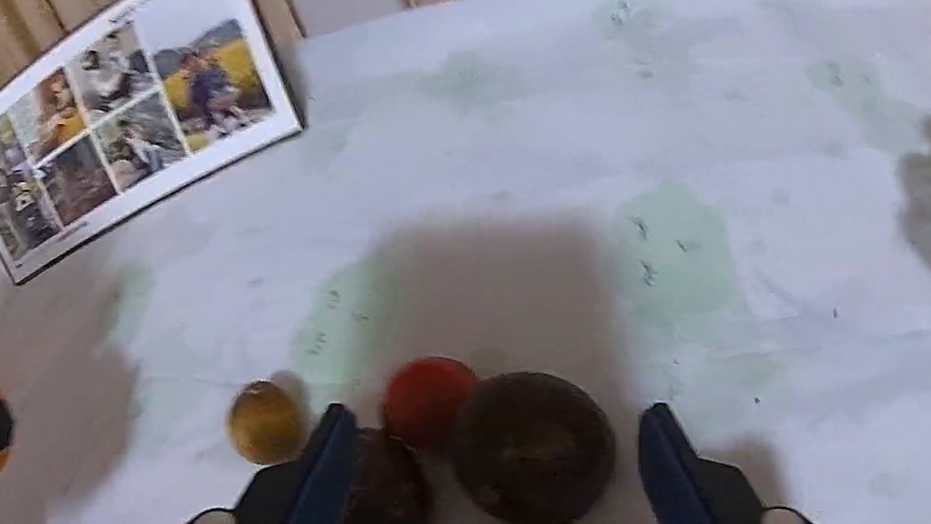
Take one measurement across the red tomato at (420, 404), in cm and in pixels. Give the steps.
Actual span ≈ 2.7 cm
Edges: (400, 440), (447, 358)
Span in pixels = √((447 - 400)² + (440 - 358)²) = 95 px
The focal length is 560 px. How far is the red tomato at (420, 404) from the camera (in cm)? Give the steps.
Distance from the camera = focal length × actual span / span in pixels = 560 × 2.7 / 95 = 15.9 cm
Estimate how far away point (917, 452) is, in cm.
11.6
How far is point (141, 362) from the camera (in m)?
0.23
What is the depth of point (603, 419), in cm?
13.9
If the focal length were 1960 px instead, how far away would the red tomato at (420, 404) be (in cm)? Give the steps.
Distance from the camera = focal length × actual span / span in pixels = 1960 × 2.7 / 95 = 55.7 cm
